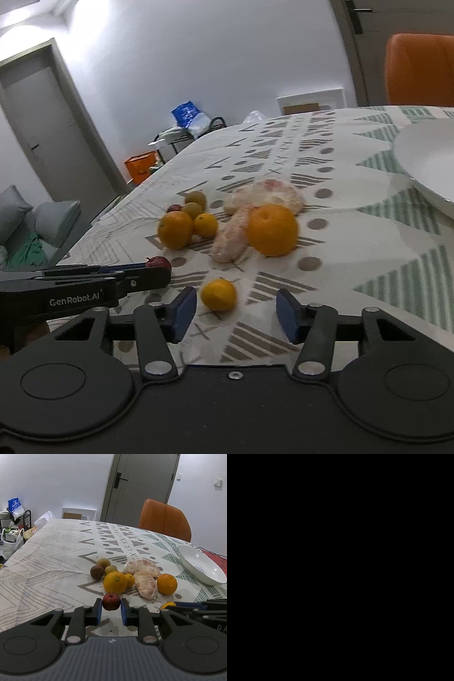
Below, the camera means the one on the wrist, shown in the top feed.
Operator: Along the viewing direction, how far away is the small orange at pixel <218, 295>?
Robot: 17.8 cm
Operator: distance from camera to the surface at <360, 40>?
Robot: 109.3 cm
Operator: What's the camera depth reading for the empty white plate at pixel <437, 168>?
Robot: 20.2 cm
